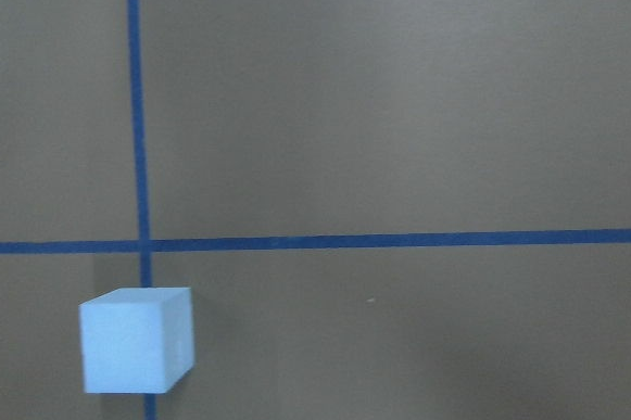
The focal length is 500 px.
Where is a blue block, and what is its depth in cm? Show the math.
Pixel: (136, 331)
Edges: (81, 340), (192, 340)
Size in the image = 192 - 81 = 111 px
True size ≈ 7.9 cm
Depth = focal length × true size / size in the image = 500 × 7.9 / 111 = 35.6 cm
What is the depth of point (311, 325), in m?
0.386
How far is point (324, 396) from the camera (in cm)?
38.2
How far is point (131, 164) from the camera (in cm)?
41.3
